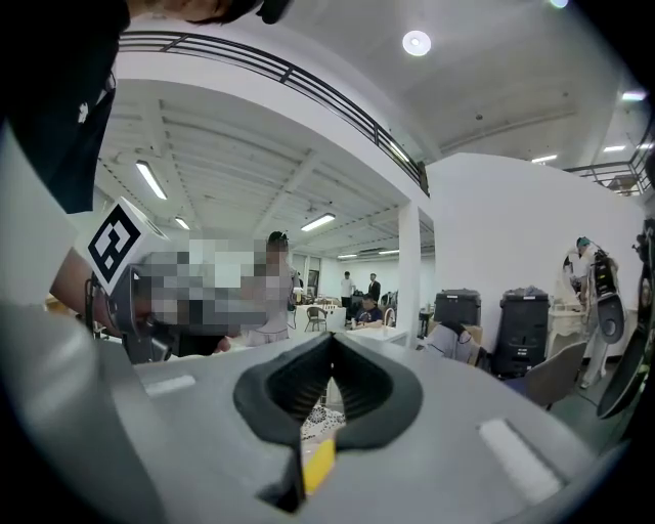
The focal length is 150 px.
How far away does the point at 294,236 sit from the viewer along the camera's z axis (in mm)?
5184

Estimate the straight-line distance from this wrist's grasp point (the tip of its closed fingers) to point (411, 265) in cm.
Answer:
213.6

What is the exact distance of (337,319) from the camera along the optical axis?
174.78 inches

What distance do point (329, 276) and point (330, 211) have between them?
3.393 metres

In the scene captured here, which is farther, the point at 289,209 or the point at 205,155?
the point at 289,209

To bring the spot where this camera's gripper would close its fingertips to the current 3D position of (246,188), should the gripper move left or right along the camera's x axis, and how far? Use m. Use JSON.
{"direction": "left", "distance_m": 1.518}

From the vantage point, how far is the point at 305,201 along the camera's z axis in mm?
2802

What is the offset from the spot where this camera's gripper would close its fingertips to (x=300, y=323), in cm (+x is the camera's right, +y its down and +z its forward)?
(-86.7, 176.7, 379.7)

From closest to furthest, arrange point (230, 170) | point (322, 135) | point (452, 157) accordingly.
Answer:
point (322, 135) < point (230, 170) < point (452, 157)

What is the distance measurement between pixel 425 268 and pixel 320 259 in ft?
12.994

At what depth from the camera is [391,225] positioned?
11.892 feet

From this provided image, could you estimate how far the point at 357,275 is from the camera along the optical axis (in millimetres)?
5780

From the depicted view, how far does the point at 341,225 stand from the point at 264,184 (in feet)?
7.207

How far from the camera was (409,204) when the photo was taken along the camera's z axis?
210.5 centimetres

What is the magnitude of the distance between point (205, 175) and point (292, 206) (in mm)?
1684

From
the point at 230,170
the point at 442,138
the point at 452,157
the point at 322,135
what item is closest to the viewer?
the point at 322,135

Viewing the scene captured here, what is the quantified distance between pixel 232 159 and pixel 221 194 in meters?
1.209

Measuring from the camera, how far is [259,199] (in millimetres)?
2714

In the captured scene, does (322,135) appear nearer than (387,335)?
Yes

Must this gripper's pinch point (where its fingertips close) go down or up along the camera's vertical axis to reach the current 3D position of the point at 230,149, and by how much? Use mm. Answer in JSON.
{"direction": "up", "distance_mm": 1386}

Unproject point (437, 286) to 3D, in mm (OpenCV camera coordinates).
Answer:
(1786, 502, 2301)

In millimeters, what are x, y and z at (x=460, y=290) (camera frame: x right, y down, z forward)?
(1728, 456, 1711)

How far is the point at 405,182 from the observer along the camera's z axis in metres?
2.005

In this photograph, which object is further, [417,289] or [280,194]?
[280,194]

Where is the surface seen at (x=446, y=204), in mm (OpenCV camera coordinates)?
(2084, -961, 2353)

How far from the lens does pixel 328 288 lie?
5.970 meters

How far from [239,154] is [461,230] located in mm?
3483
